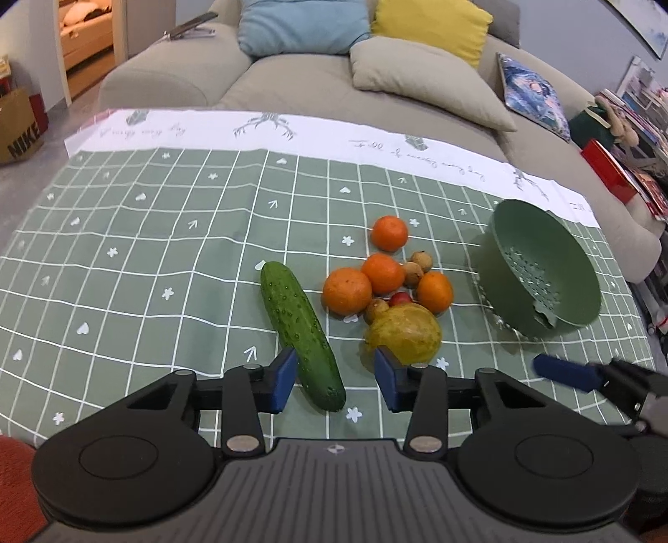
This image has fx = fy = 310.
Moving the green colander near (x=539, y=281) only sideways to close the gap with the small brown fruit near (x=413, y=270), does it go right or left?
left
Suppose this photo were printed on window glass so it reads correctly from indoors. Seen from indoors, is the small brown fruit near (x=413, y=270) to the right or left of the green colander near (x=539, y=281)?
left
